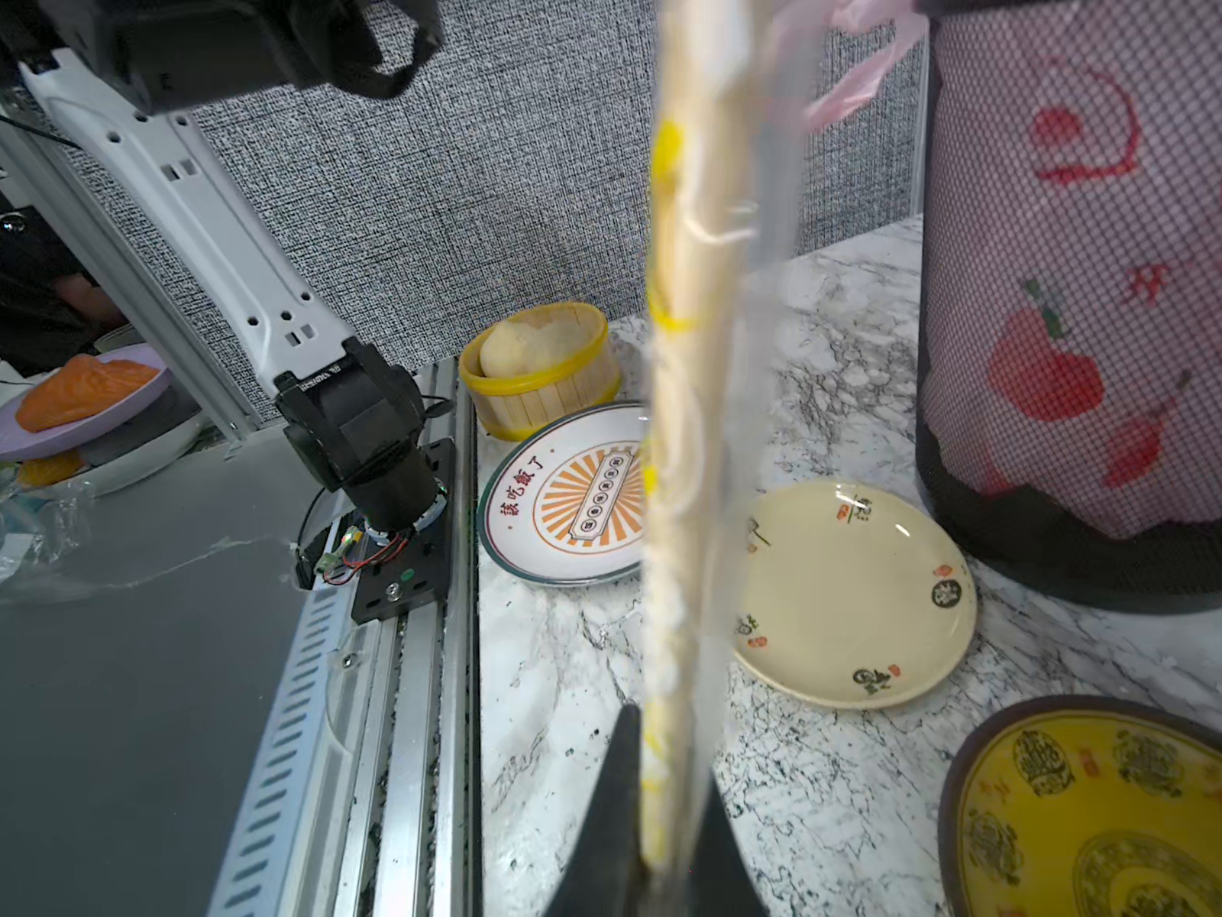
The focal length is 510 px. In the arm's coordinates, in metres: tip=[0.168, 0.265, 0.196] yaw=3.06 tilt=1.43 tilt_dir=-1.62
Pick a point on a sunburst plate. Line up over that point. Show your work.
Sunburst plate: pixel (528, 552)
Going straight down, the gripper lands: below the picture
Gap right in the picture ~ -0.138 m
Gap up in the picture ~ 0.232 m
Picture right, in the arm's axes = (cos(yaw), sin(yaw)) = (cos(3.06), sin(3.06)) = (-0.997, 0.082)
Picture up, in the arm's axes = (-sin(yaw), cos(yaw)) = (-0.082, -0.997)
Move = gap right * picture right + gap up * picture up = -0.138 * (-0.997, 0.082) + 0.232 * (-0.082, -0.997) = (0.119, -0.243) m
Goal = tip + move = (0.168, 0.265) + (0.119, -0.243) = (0.287, 0.022) m
Distance to move = sqrt(0.119**2 + (-0.243)**2) = 0.271 m
Lined up before the move (within 0.02 m)? 0.271 >= 0.02, so no
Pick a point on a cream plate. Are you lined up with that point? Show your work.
Cream plate: pixel (845, 591)
Going straight down, the gripper lands: below the picture
Gap right in the picture ~ 0.083 m
Gap up in the picture ~ 0.167 m
Picture right, in the arm's axes = (cos(yaw), sin(yaw)) = (cos(3.06), sin(3.06)) = (-0.997, 0.082)
Picture up, in the arm's axes = (-sin(yaw), cos(yaw)) = (-0.082, -0.997)
Move = gap right * picture right + gap up * picture up = 0.083 * (-0.997, 0.082) + 0.167 * (-0.082, -0.997) = (-0.096, -0.160) m
Goal = tip + move = (0.168, 0.265) + (-0.096, -0.160) = (0.072, 0.105) m
Distance to move = sqrt((-0.096)**2 + (-0.160)**2) = 0.187 m
Lined up (within 0.02 m)? 0.187 >= 0.02, so no
